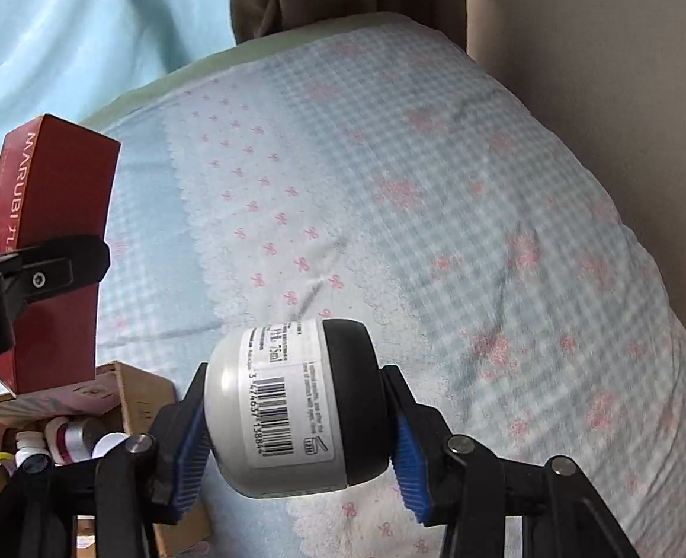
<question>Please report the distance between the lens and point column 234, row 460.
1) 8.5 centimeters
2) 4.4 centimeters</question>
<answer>1) 8.5 centimeters</answer>
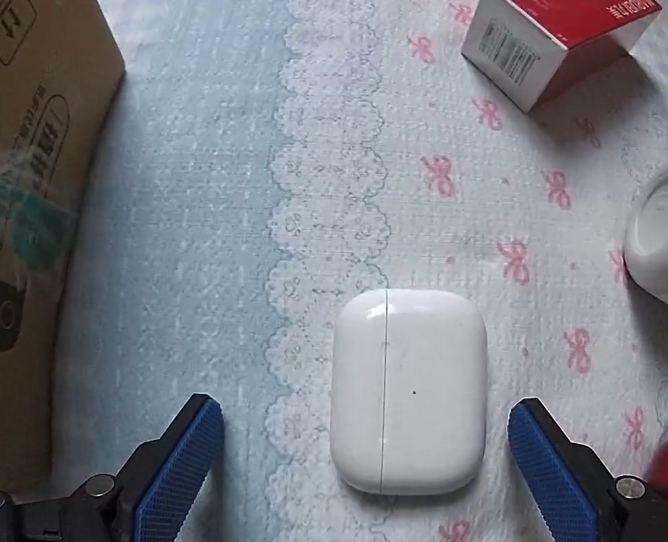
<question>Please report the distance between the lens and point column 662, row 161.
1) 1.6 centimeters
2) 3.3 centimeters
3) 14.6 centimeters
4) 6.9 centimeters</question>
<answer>3) 14.6 centimeters</answer>
